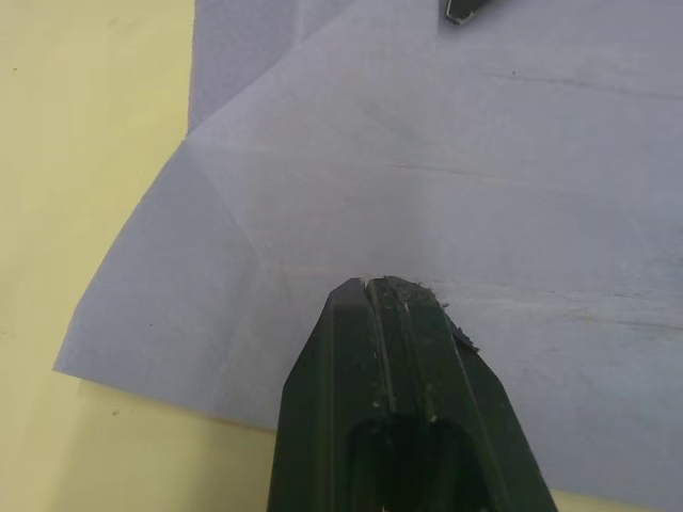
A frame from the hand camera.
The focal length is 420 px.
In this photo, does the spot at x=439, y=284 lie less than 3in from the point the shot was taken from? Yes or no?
no

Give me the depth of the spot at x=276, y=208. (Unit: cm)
11cm

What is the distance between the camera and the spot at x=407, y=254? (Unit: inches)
4in

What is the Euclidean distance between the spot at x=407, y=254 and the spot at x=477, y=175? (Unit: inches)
1in

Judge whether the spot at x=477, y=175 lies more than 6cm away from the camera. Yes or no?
yes

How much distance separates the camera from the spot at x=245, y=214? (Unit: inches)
4in

